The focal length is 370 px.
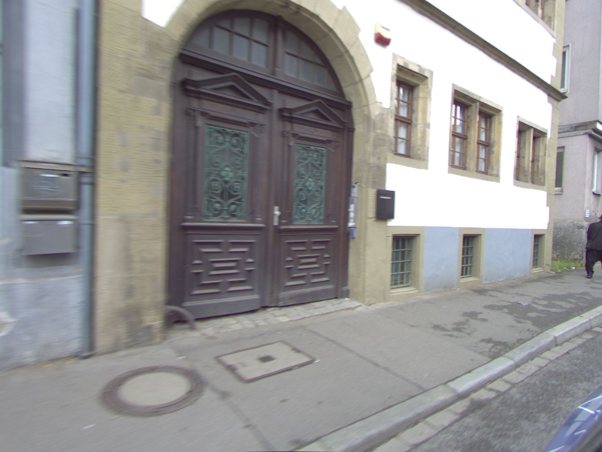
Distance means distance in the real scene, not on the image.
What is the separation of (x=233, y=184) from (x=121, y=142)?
4.49ft

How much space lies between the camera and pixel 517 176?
28.6 ft

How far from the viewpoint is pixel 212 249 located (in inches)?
167

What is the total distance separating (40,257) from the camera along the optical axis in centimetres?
306

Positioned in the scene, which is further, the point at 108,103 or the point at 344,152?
the point at 344,152

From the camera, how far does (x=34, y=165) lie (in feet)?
9.52

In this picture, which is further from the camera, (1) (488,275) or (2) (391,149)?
(1) (488,275)

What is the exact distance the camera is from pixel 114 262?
10.9ft

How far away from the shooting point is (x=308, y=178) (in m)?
5.20

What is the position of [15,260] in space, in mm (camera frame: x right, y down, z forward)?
(-2294, 267, 2942)

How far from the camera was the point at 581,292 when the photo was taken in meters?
7.60

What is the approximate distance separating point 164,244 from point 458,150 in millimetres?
6209

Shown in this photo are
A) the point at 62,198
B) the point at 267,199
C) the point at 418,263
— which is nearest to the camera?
the point at 62,198

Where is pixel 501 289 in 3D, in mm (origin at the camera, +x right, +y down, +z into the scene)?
(3838, 1165, 7280)

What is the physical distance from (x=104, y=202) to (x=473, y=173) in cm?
665

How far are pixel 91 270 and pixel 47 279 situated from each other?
1.06 feet

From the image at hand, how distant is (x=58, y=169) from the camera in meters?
3.05

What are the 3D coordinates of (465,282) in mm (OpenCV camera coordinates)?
(3192, 1052, 7362)

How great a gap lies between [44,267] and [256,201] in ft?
7.59

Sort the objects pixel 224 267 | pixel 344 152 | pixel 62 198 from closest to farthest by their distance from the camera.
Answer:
1. pixel 62 198
2. pixel 224 267
3. pixel 344 152

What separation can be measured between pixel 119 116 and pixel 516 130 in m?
8.34

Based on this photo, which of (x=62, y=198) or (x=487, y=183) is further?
(x=487, y=183)

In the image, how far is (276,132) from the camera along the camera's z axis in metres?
4.86
